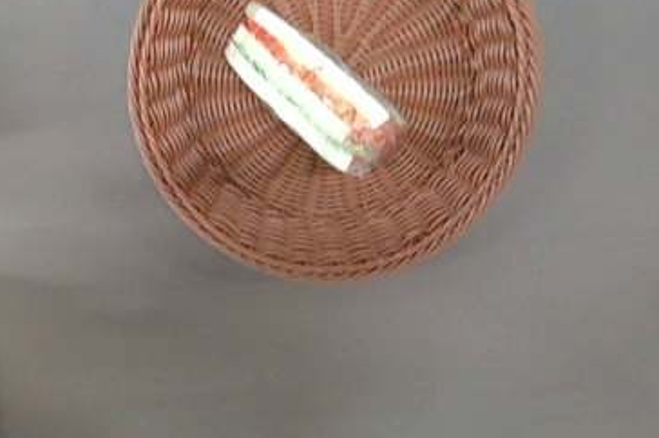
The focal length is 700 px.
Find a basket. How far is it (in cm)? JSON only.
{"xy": [219, 192], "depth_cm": 56.3}
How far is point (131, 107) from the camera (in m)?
0.513
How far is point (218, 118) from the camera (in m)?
0.554
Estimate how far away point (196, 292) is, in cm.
61.7
